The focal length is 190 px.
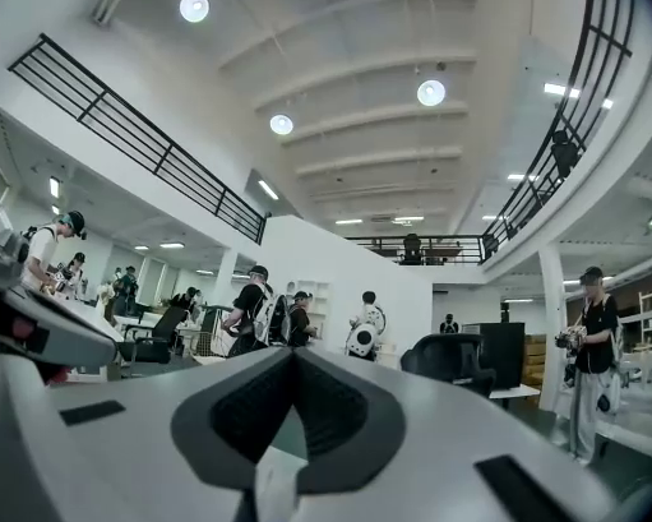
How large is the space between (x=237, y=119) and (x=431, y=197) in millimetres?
6549

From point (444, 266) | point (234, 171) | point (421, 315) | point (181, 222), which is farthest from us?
point (444, 266)

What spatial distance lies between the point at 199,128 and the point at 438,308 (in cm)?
708.7

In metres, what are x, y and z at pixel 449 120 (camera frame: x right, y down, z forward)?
(3.387, -3.572, 3.989)

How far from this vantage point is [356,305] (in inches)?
142.35

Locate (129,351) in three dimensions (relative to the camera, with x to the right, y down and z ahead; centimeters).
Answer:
(-180.4, 90.5, 115.5)

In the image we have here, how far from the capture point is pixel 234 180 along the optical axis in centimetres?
393.3

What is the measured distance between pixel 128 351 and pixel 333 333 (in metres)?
3.138

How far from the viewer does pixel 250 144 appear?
13.764ft

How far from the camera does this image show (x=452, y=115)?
384.4 cm

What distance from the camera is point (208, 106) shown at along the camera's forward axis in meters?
2.884

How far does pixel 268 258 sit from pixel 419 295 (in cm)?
333.7

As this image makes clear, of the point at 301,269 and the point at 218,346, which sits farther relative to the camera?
the point at 301,269

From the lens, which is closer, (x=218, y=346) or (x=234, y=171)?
(x=218, y=346)

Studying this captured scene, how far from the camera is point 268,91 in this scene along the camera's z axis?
3546 millimetres

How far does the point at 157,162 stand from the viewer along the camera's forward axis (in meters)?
2.190

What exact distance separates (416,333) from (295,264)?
2765mm

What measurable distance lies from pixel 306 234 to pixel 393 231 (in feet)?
16.053

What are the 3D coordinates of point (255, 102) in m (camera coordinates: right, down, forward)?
(-1.643, -4.027, 3.754)

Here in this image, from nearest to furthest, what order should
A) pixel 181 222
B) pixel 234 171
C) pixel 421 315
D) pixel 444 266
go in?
pixel 181 222 → pixel 421 315 → pixel 234 171 → pixel 444 266

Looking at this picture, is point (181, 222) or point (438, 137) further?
point (438, 137)

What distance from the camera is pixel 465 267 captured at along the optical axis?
4332 millimetres

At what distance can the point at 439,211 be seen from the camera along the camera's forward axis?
22.666ft
